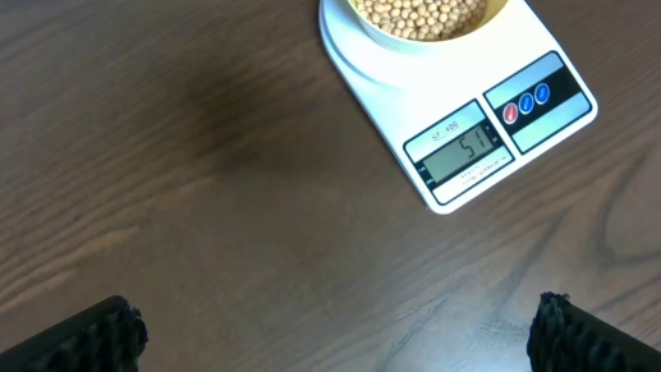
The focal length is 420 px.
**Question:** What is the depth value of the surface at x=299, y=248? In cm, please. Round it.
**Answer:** 32

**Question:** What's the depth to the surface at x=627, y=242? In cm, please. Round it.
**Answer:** 31

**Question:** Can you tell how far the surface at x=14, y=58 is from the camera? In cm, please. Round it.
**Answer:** 37

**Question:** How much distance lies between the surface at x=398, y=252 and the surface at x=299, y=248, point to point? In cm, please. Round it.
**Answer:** 8

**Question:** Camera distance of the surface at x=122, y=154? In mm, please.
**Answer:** 345

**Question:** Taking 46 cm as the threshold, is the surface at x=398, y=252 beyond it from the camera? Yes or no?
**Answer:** no

